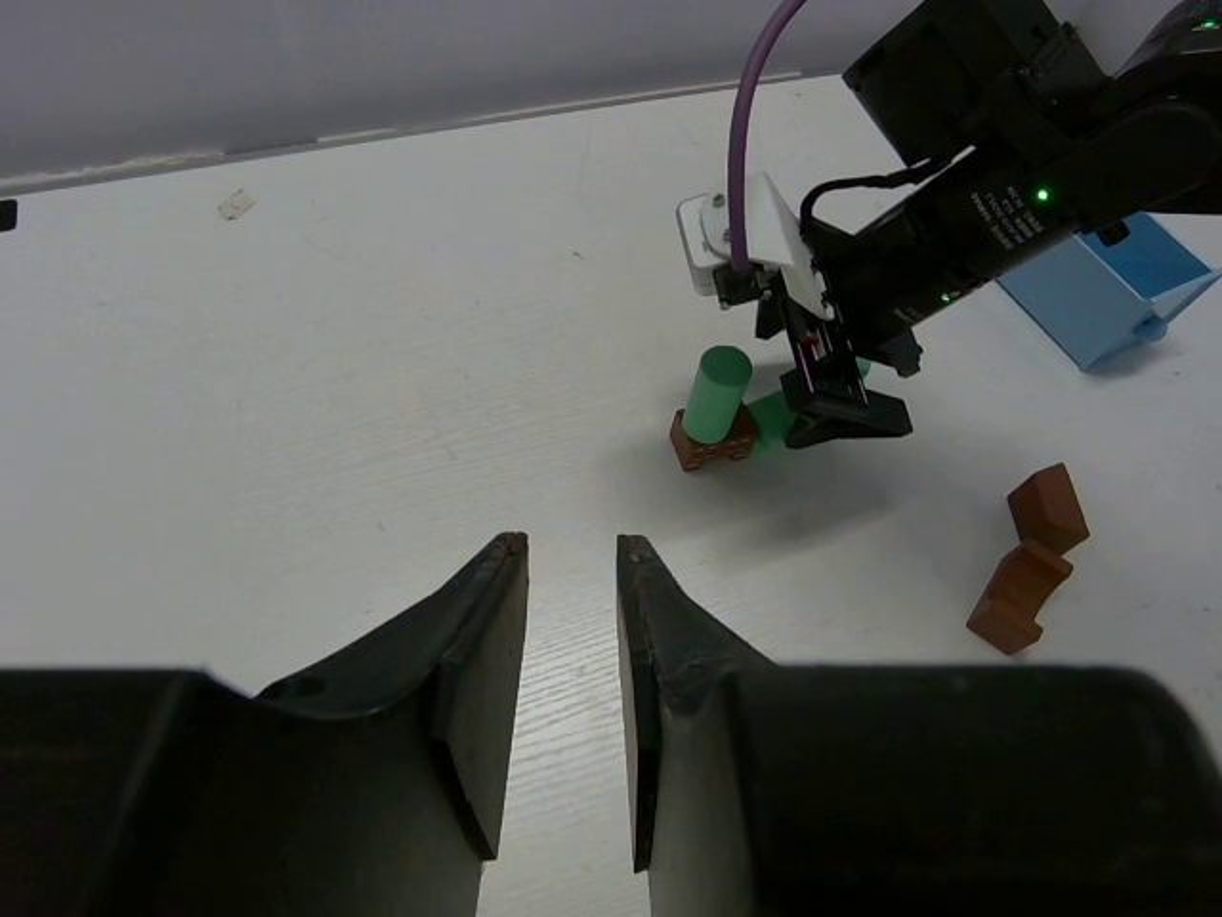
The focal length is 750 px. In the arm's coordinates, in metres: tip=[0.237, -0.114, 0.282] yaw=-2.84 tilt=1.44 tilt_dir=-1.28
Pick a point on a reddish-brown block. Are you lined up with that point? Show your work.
Reddish-brown block: at (707, 453)
Where the gripper would land if lowered vertically: (531, 781)
Gap right in the picture ≈ 0.098 m
Gap up in the picture ≈ 0.188 m
Picture right, in the arm's axes = (cos(yaw), sin(yaw)) = (cos(-2.84), sin(-2.84)) = (-0.955, -0.297)
Picture up, in the arm's axes = (-sin(yaw), cos(yaw)) = (0.297, -0.955)
Move = gap right × picture right + gap up × picture up = 0.098 × (-0.955, -0.297) + 0.188 × (0.297, -0.955) = (-0.038, -0.209) m
Goal = tip + move = (0.237, -0.114) + (-0.038, -0.209) = (0.199, -0.323) m
Distance to move = √((-0.038)² + (-0.209)²) = 0.212 m
Lined up (within 0.02 m)? 0.212 ≥ 0.02, so no
